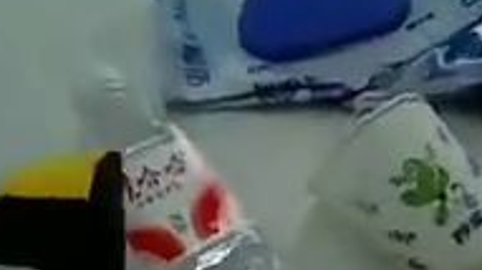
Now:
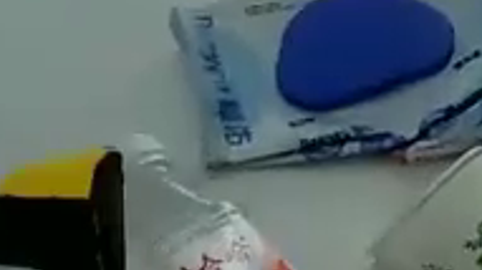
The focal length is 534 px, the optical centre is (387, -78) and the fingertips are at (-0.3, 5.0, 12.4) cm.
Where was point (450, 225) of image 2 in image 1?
[378, 163]
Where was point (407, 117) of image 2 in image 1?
[357, 70]
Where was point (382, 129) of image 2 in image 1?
[332, 80]
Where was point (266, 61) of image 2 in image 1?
[230, 14]
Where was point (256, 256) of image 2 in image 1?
[191, 170]
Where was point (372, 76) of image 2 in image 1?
[328, 32]
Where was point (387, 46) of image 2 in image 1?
[344, 5]
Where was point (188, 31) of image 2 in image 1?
out of view
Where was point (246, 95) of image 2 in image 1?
[209, 42]
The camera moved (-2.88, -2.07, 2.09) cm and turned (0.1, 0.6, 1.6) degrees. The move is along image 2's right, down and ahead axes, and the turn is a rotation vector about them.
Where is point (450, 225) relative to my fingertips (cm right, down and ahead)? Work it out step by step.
Match in image 1: (378, 163)
Lens distortion: too large to triangulate
Estimated depth ≈ 18.6 cm
Right of the camera ≈ 2.5 cm
Down from the camera ≈ 12.0 cm
From the fingertips = (right, down, depth) - fingertips = (2.5, 12.0, 18.6) - (-0.3, 5.0, 12.4) = (2.8, 7.0, 6.2) cm
Between the fingers? no
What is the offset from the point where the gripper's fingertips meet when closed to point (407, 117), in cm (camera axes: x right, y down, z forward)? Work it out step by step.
Match in image 1: (357, 70)
Lens distortion: small
Corrected for the turn = (357, 70) rotated by (-0.1, -0.6, -1.6) degrees = (356, 72)
Parallax in x = 356 - 407 = -51 px
Pixels from centre = 356 - 387 = -31 px
Depth = (focal length * move right - pixels from centre * move ahead) / parallax = (534 * (-2.88) - (-31) * 2.09) / (-51) = (-1537.92 - (-64.79)) / (-51) = -1473.13 / (-51) = 28.9 cm
Right of the camera ≈ 1.1 cm
Down from the camera ≈ 11.1 cm
From the fingertips = (right, down, depth) - fingertips = (1.1, 11.1, 28.9) - (-0.3, 5.0, 12.4) = (1.4, 6.1, 16.5) cm
Between the fingers? no
